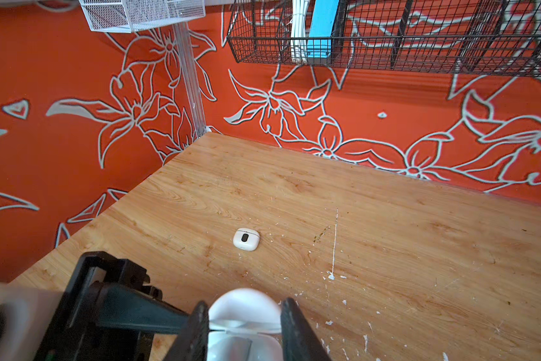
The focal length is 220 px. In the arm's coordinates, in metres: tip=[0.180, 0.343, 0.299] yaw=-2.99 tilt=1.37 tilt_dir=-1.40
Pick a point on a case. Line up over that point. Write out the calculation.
Case: pixel (245, 310)
Spot straight below the gripper: (251, 339)
Offset right in the picture ≈ -0.002 m
Offset up in the picture ≈ 0.009 m
Picture right, in the arm's axes = (cos(yaw), sin(yaw)) = (cos(-2.99), sin(-2.99)) = (-0.989, -0.151)
Picture up, in the arm's axes = (-sin(yaw), cos(yaw)) = (0.151, -0.989)
Move = offset right · picture right + offset up · picture up = -0.002 · (-0.989, -0.151) + 0.009 · (0.151, -0.989) = (0.003, -0.009) m
Goal = tip + move = (0.180, 0.343) + (0.003, -0.009) = (0.183, 0.334) m
Length of the move = √(0.003² + (-0.009)²) = 0.009 m
Lined up to begin with (within 0.02 m)? 0.009 < 0.02, so yes
